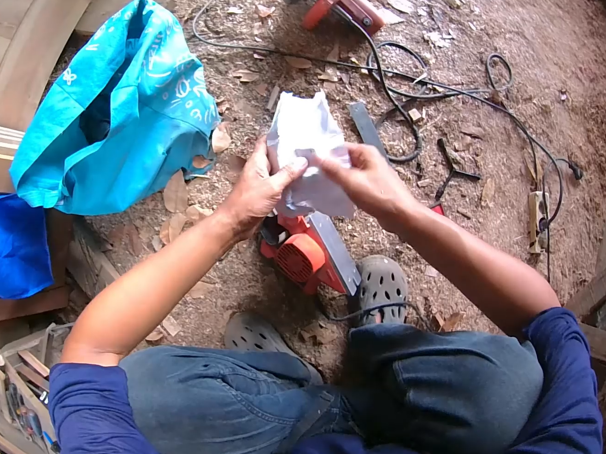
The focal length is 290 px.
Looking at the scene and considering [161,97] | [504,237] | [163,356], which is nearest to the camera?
[163,356]

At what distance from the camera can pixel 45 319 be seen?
1.759ft

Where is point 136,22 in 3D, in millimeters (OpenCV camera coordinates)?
(-347, -447, 417)

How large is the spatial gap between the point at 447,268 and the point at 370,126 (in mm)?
374

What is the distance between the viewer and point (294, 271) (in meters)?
0.49

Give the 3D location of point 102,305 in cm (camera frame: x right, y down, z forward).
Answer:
(-21.5, 9.1, 24.4)

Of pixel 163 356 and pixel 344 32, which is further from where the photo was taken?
pixel 344 32

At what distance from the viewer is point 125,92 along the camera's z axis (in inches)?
11.61

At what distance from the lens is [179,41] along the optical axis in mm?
426

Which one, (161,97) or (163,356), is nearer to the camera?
(163,356)

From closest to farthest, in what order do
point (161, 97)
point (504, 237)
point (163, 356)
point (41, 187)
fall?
1. point (163, 356)
2. point (41, 187)
3. point (161, 97)
4. point (504, 237)

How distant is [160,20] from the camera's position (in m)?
0.36

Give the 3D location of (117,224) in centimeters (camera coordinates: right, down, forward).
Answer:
(-45.3, -0.1, 59.2)

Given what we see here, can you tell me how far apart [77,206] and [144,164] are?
0.17m

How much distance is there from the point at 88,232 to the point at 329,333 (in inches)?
25.40

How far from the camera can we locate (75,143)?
19.92 inches

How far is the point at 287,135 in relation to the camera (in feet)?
1.17

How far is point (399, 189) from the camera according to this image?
299 millimetres

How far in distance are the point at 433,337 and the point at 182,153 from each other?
545mm

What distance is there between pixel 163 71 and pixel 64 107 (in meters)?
0.19

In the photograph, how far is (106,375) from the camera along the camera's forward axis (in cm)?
19.4

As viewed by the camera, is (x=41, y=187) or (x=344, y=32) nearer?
(x=41, y=187)

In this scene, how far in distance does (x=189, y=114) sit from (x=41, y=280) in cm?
52.0
